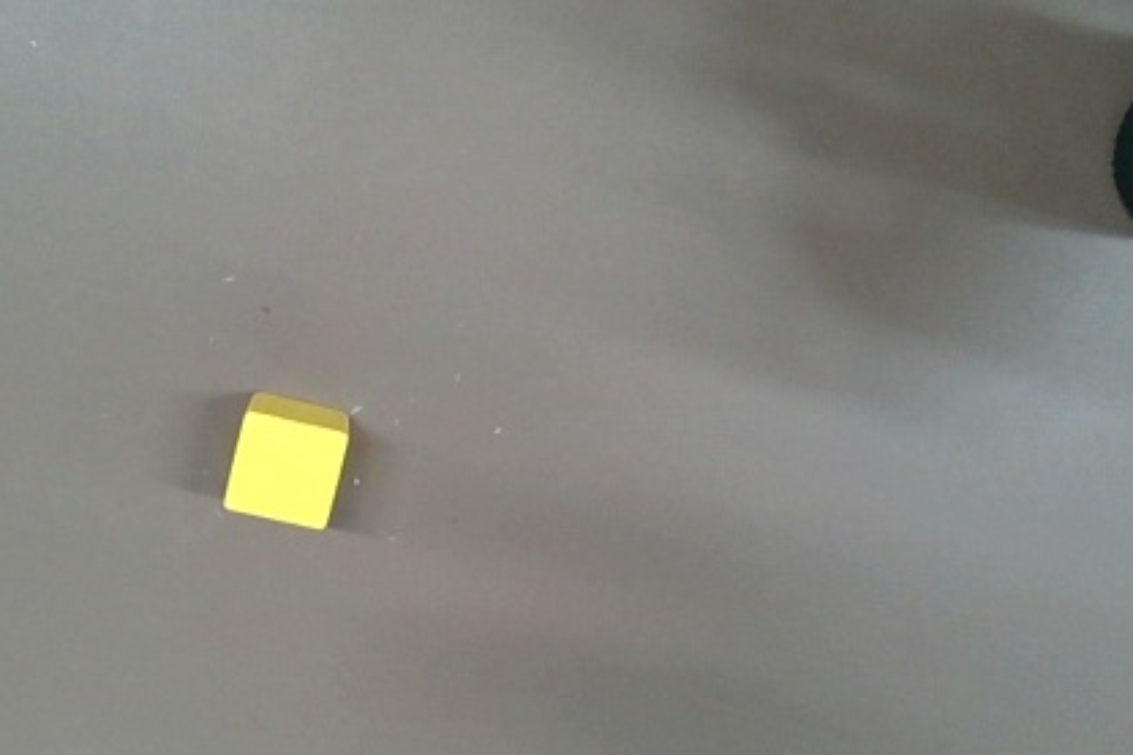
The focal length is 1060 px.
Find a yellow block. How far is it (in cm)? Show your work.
Location: (292, 448)
Edges: (275, 518), (302, 401)
Span in the image = sqrt((302 - 275)^2 + (518 - 401)^2) = 120 px
True span ≈ 5.8 cm
Distance from the camera = focal length * true span / span in the image = 1060 * 5.8 / 120 = 51.2 cm
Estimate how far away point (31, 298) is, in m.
0.517
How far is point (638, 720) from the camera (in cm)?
58.3
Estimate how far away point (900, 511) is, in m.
0.566
